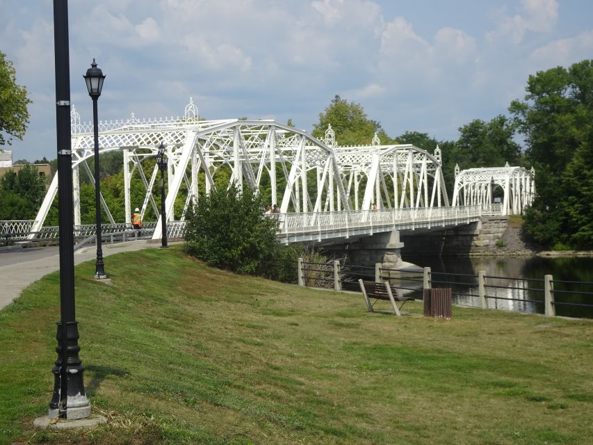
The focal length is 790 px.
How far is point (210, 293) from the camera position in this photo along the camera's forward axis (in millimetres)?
23578

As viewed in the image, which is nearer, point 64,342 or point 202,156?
point 64,342

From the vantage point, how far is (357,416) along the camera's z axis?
35.5 feet

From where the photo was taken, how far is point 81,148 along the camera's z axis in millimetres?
39000

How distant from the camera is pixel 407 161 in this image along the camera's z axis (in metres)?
68.8

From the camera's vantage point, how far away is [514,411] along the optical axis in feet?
36.6

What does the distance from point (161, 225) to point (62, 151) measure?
86.3ft

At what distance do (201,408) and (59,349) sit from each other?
6.17 ft

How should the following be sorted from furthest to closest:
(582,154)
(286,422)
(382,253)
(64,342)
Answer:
(582,154) → (382,253) → (286,422) → (64,342)

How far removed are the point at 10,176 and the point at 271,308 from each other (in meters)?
61.6

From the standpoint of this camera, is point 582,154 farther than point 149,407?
Yes

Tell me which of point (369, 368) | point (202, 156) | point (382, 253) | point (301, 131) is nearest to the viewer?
point (369, 368)

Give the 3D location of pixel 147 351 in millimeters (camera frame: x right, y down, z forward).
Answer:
(-2296, 1981, 12062)

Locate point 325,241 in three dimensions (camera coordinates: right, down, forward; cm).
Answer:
(157, 105, 4328)

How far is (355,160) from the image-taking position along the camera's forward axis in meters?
62.6

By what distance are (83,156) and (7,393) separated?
30984 millimetres

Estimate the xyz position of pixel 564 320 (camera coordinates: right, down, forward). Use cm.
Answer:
(661, 241, 1936)

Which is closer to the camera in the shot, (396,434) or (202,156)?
(396,434)

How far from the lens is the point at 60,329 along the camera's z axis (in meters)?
8.19

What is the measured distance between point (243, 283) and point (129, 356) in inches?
647

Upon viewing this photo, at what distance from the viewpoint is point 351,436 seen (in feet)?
31.7

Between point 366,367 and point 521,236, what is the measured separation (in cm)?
6565

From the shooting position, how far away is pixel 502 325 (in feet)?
62.8
